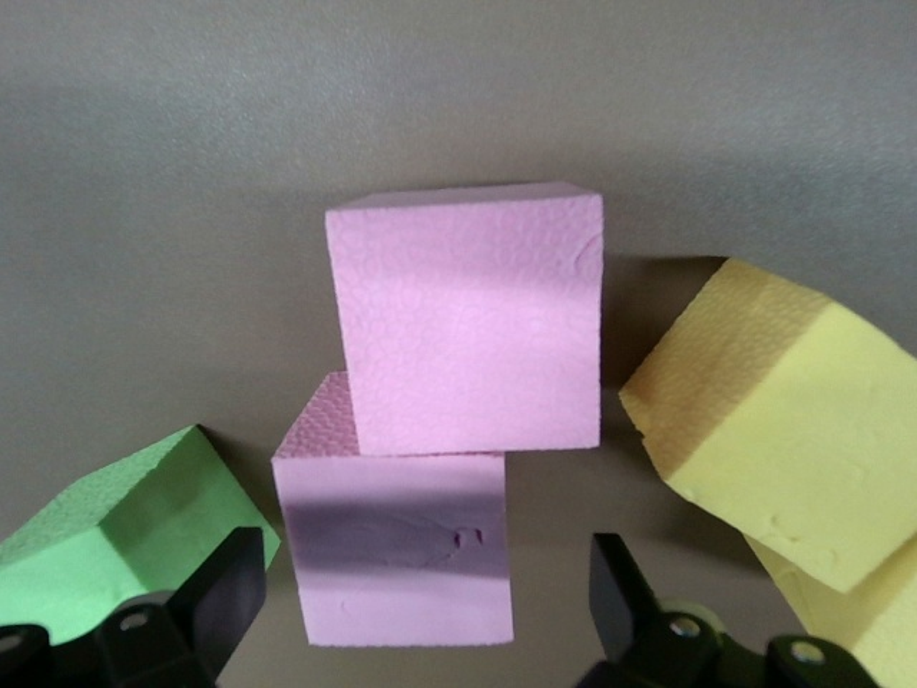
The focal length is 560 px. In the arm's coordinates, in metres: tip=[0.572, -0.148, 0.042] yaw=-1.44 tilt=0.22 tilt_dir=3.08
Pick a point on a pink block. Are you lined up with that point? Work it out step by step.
Pink block: at (394, 551)
Going straight down, the gripper lands at: (428, 560)
Offset right in the picture ≈ -0.008 m
Offset up in the picture ≈ 0.011 m
Picture right, in the arm's axes = (cos(yaw), sin(yaw)) = (cos(-1.44), sin(-1.44)) = (0.130, -0.991)
Picture up, in the arm's axes = (-sin(yaw), cos(yaw)) = (0.991, 0.130)
Move = offset right × picture right + offset up × picture up = -0.008 × (0.130, -0.991) + 0.011 × (0.991, 0.130) = (0.010, 0.009) m
Target = tip + move = (0.572, -0.148) + (0.010, 0.009) = (0.582, -0.139) m
Length of the move = √(0.010² + 0.009²) = 0.013 m
Lined up (within 0.02 m)? 0.013 < 0.02, so yes
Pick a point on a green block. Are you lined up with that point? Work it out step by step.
Green block: at (116, 523)
Going straight down, the gripper lands at: (428, 560)
Offset right in the picture ≈ -0.091 m
Offset up in the picture ≈ 0.013 m
Picture right, in the arm's axes = (cos(yaw), sin(yaw)) = (cos(-1.44), sin(-1.44)) = (0.130, -0.991)
Picture up, in the arm's axes = (-sin(yaw), cos(yaw)) = (0.991, 0.130)
Move = offset right × picture right + offset up × picture up = -0.091 × (0.130, -0.991) + 0.013 × (0.991, 0.130) = (0.001, 0.092) m
Target = tip + move = (0.572, -0.148) + (0.001, 0.092) = (0.573, -0.056) m
Length of the move = √(0.001² + 0.092²) = 0.092 m
Lined up (within 0.02 m)? 0.092 ≥ 0.02, so no
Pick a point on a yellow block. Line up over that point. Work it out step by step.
Yellow block: at (781, 409)
Going straight down, the gripper lands at: (428, 560)
Offset right in the picture ≈ 0.089 m
Offset up in the picture ≈ 0.053 m
Picture right, in the arm's axes = (cos(yaw), sin(yaw)) = (cos(-1.44), sin(-1.44)) = (0.130, -0.991)
Picture up, in the arm's axes = (-sin(yaw), cos(yaw)) = (0.991, 0.130)
Move = offset right × picture right + offset up × picture up = 0.089 × (0.130, -0.991) + 0.053 × (0.991, 0.130) = (0.064, -0.081) m
Target = tip + move = (0.572, -0.148) + (0.064, -0.081) = (0.636, -0.229) m
Length of the move = √(0.064² + (-0.081)²) = 0.103 m
Lined up to begin with (within 0.02 m)? 0.103 ≥ 0.02, so no
